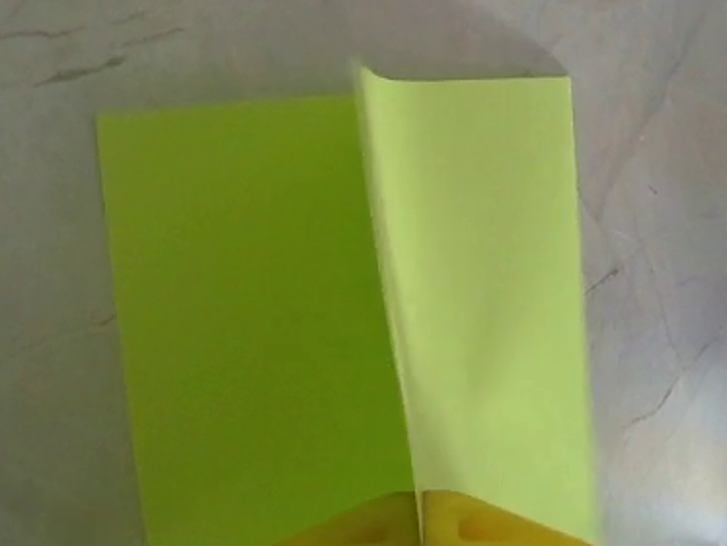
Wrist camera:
Q1. I'm trying to tell which is farther from the camera, the spot at 558,153 or the spot at 683,309. Answer in a sentence.
A1. Between the spot at 558,153 and the spot at 683,309, the greater distance from the camera belongs to the spot at 683,309.

Q2. From the camera, how far is the spot at 69,149? Answer in a sentence.
A2. The camera sees the spot at 69,149 at a depth of 8.3 centimetres.

Q3. How far away does the spot at 632,326 sit from the point where this was shot? Answer in a sentence.
A3. From where the picture was taken, the spot at 632,326 is about 18.3 centimetres away.

Q4. Based on this photo, what's the distance between the spot at 683,309 and the spot at 558,153? Answer in a sentence.
A4. The direct distance between the spot at 683,309 and the spot at 558,153 works out to 8.2 centimetres.

Q5. How far back from the lens is the spot at 336,155? Answer in a sentence.
A5. Judging by eye, the spot at 336,155 is 10.7 centimetres from the camera.

Q6. Depth to the spot at 209,394, please. Answer in a sentence.
A6. From where the picture was taken, the spot at 209,394 is about 10.0 centimetres away.

Q7. Where along the depth axis is the spot at 496,509, counting from the camera? Answer in a sentence.
A7. The distance from the camera to the spot at 496,509 is 8.4 centimetres.

